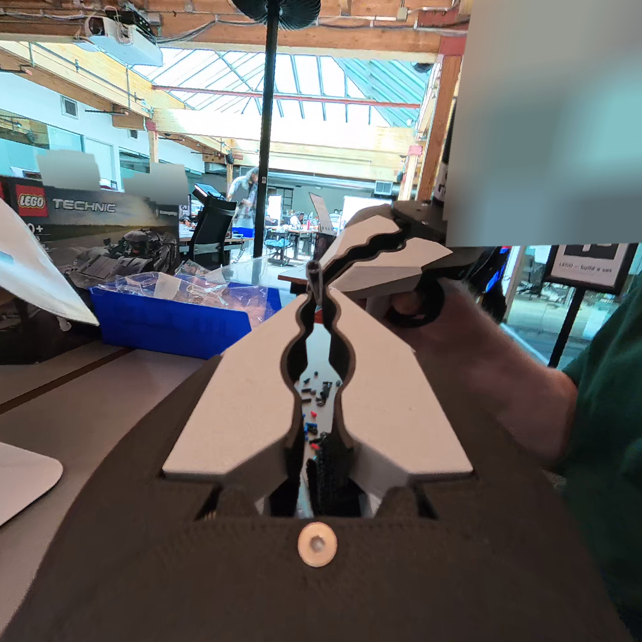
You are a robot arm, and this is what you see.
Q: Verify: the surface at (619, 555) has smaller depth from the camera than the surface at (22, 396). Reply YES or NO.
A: YES
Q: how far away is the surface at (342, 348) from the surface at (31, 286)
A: ~32.8 centimetres
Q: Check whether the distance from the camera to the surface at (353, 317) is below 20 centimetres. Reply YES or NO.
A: YES
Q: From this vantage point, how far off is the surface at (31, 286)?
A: ~28.4 centimetres
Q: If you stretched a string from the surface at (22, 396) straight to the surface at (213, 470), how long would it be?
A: ~49.1 centimetres
